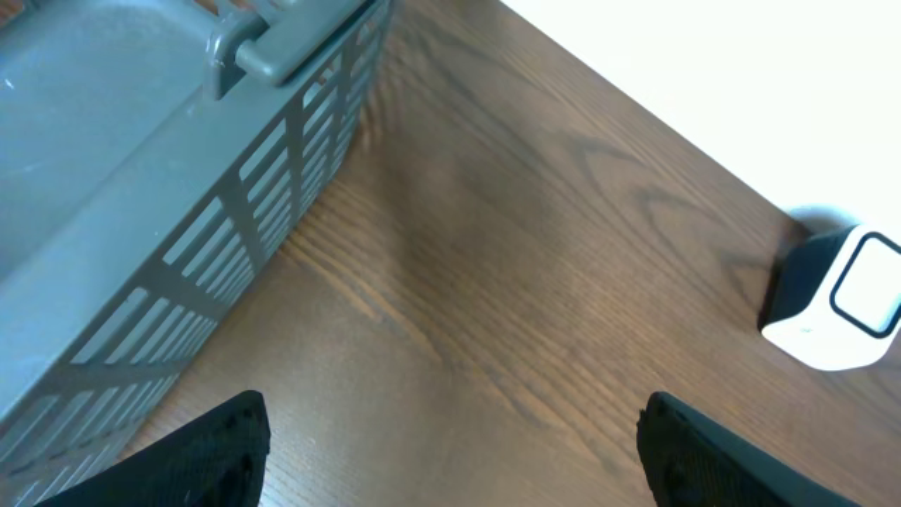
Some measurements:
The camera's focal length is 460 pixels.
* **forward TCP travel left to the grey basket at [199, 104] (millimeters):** 31
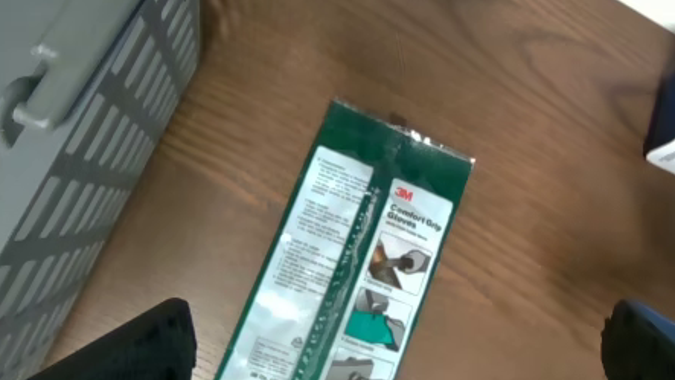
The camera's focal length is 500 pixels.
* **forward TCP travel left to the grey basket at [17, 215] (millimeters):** 43
